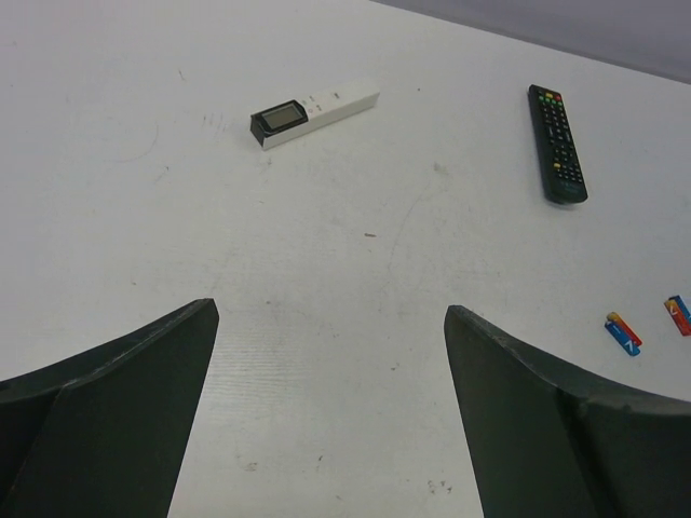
**What's the distance from my viewpoint to the surface at <27, 190>? I need it in centimetres. Number only.**
35.0

**i need the depth for the surface at <481, 127>
I need it in centimetres. Number only.**
53.0

**I'm trying to figure out how much farther back the surface at <31, 329> is than the surface at <491, 473>. Any idea? I need it in centimetres. Number only.**
21.0

